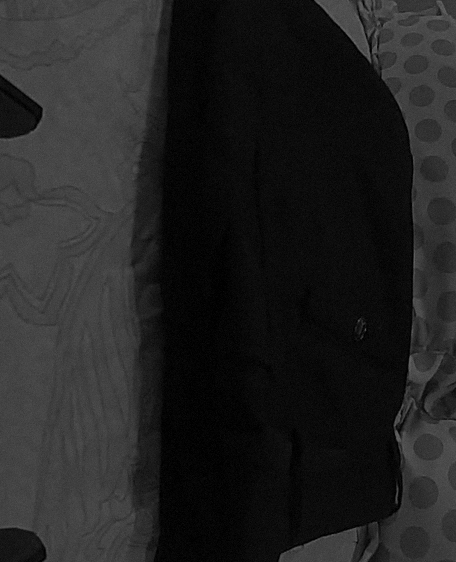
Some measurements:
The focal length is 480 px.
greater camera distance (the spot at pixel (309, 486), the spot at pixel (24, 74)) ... spot at pixel (309, 486)
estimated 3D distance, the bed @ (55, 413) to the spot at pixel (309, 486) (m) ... 0.13
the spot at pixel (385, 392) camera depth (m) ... 0.29
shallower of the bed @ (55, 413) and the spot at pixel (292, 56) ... bed @ (55, 413)
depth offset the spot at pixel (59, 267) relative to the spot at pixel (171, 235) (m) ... -0.03
